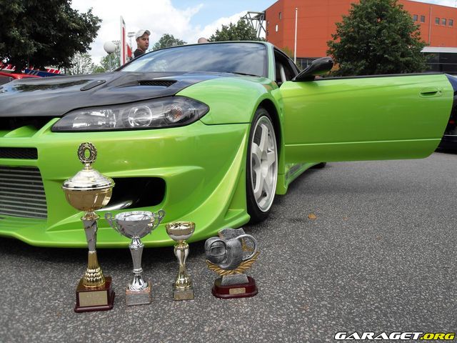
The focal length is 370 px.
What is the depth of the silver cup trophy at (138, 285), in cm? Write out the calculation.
Edges: (134, 210), (143, 304)
Actual size: about 26.7 cm
Apparent size = sqrt((143 - 134)^2 + (304 - 210)^2) = 94 px
Depth = focal length * actual size / apparent size = 370 * 26.7 / 94 = 105.1 cm
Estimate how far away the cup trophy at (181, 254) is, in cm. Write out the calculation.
Edges: (180, 221), (180, 300)
Actual size: about 23.0 cm
Apparent size = 300 - 221 = 79 px
Depth = focal length * actual size / apparent size = 370 * 23.0 / 79 = 107.7 cm
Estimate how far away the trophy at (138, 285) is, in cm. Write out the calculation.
Edges: (134, 210), (143, 304)
Actual size: about 26.7 cm
Apparent size = sqrt((143 - 134)^2 + (304 - 210)^2) = 94 px
Depth = focal length * actual size / apparent size = 370 * 26.7 / 94 = 105.1 cm
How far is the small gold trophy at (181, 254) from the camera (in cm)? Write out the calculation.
Edges: (180, 221), (180, 300)
Actual size: about 23.1 cm
Apparent size = 300 - 221 = 79 px
Depth = focal length * actual size / apparent size = 370 * 23.1 / 79 = 108.2 cm
